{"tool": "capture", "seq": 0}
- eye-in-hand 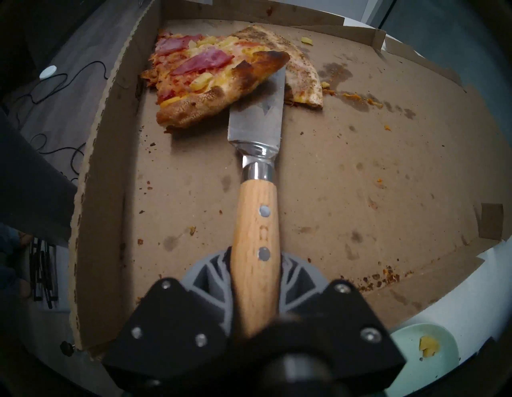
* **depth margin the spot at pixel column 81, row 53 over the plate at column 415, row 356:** 1.127 m
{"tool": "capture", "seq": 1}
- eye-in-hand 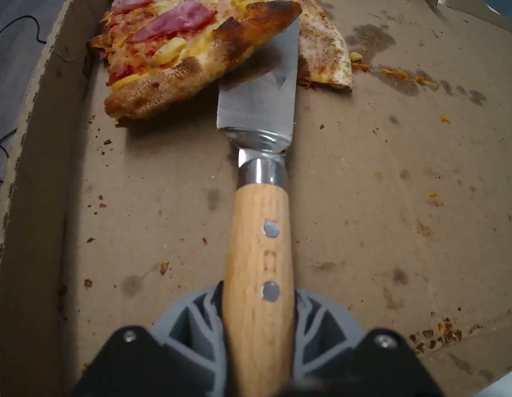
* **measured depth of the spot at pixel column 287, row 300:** 0.097 m
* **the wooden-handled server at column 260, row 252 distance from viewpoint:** 0.105 m
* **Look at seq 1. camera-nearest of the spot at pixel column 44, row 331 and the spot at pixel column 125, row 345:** The spot at pixel column 125, row 345
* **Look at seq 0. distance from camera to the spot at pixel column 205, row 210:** 0.148 m
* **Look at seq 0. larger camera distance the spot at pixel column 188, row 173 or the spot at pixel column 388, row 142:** The spot at pixel column 388, row 142
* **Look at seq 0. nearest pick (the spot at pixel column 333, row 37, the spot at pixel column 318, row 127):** The spot at pixel column 318, row 127
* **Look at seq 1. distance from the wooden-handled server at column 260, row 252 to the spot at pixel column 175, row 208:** 0.070 m
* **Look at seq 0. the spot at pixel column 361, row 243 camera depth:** 0.159 m
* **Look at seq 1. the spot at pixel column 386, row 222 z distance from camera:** 0.176 m
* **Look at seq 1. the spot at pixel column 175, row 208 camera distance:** 0.155 m
